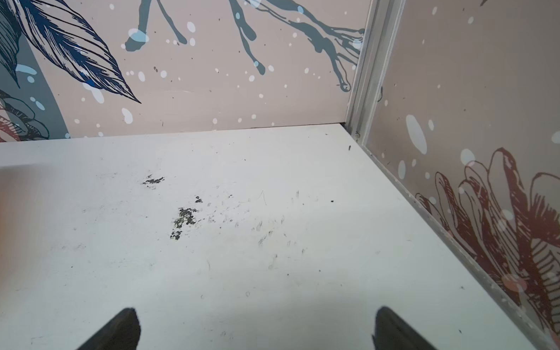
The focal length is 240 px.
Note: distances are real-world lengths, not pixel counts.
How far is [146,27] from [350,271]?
0.44 meters

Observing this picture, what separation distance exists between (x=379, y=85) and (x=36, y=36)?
577mm

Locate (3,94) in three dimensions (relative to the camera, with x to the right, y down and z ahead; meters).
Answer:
(-0.472, -0.129, 0.363)

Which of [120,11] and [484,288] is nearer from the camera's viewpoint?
[484,288]

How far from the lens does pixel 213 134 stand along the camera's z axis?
0.43 m

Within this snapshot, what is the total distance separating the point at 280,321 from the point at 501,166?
0.880 ft

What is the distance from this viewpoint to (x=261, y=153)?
15.40 inches

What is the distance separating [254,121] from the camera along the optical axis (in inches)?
19.38

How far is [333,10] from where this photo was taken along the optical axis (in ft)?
1.37

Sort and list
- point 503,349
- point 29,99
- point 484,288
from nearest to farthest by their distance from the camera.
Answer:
point 503,349 < point 484,288 < point 29,99

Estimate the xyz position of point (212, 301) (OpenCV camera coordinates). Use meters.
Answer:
(-0.059, 0.103, 0.200)

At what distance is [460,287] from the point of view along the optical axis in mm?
232

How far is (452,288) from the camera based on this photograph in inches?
9.11

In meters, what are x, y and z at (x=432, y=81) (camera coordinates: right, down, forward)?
(0.203, -0.118, 0.349)

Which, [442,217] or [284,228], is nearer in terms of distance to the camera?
[284,228]

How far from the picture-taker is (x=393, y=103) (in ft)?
1.42

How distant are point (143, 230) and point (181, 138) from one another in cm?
20.5

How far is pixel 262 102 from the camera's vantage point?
47.6cm

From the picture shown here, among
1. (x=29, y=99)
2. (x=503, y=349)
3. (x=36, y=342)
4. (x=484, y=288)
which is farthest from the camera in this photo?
(x=29, y=99)

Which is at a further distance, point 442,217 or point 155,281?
point 442,217

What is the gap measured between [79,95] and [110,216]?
0.27 meters

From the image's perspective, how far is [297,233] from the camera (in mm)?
267

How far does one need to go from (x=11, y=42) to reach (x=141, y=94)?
192 mm
